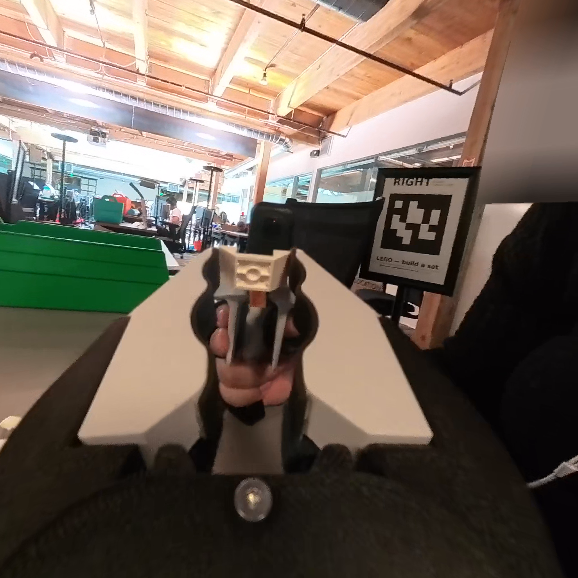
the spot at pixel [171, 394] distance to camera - 3 in
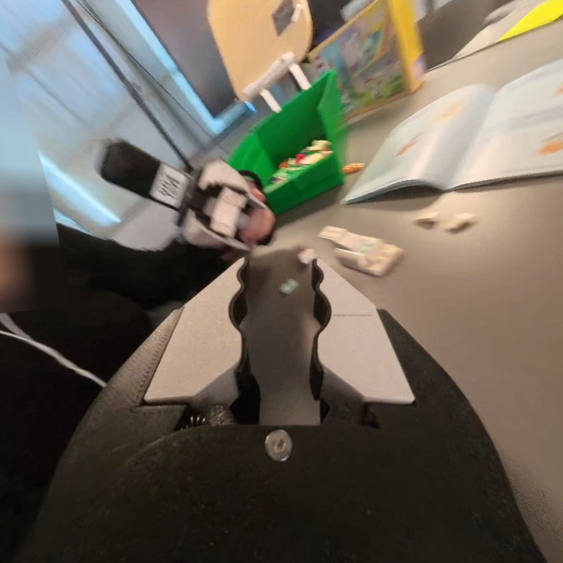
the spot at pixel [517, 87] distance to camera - 10 in
